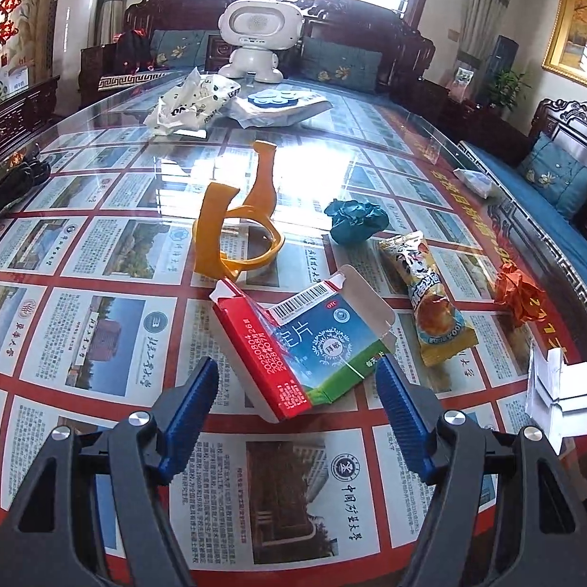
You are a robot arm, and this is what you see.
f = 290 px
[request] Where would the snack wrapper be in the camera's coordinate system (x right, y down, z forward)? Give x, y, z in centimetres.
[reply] (8.9, 0.7, 18.0)
